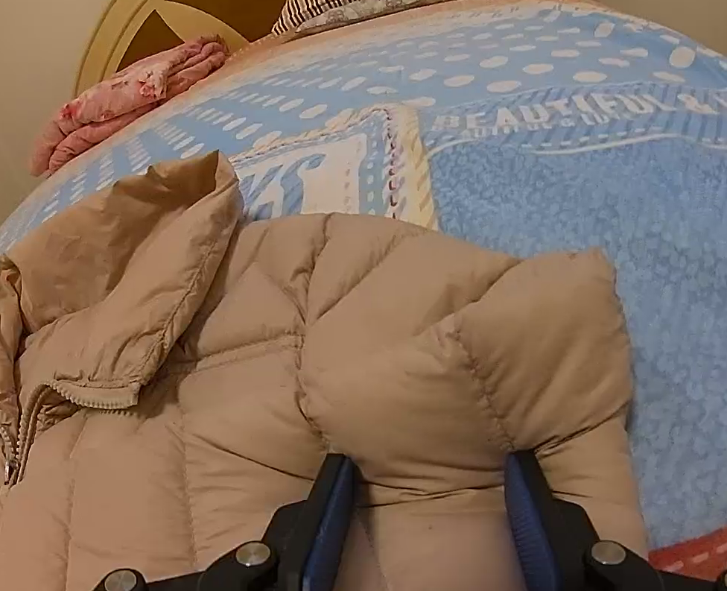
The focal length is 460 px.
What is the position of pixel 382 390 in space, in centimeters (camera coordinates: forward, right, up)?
(10.9, 0.4, -2.3)

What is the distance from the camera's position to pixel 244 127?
0.475 metres

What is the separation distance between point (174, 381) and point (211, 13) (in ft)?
5.172

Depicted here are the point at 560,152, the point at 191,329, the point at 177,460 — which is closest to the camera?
the point at 177,460

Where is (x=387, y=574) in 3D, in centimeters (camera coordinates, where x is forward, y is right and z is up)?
(9.1, 0.4, -6.4)

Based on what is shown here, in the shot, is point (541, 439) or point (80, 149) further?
point (80, 149)

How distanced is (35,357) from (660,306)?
324mm

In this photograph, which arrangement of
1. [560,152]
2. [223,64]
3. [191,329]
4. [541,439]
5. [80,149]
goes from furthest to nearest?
[223,64] > [80,149] > [560,152] > [191,329] > [541,439]

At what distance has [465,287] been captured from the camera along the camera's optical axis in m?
0.138

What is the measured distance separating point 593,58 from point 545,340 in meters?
0.391

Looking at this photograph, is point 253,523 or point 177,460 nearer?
point 253,523

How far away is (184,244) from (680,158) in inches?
9.88

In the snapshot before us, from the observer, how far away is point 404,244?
16.8 centimetres

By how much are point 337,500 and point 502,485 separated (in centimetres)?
4.1

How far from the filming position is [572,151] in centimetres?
22.6

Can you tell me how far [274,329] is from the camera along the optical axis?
0.158 m

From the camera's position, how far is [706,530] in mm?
80

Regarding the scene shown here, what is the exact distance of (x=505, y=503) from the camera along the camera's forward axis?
0.318 ft

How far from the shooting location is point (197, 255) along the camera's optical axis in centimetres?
18.2

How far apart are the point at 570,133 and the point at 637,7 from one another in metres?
1.476

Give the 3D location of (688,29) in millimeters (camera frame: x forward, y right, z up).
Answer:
(1099, 1071, 990)

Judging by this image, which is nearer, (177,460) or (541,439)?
(541,439)

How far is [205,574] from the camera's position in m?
0.068
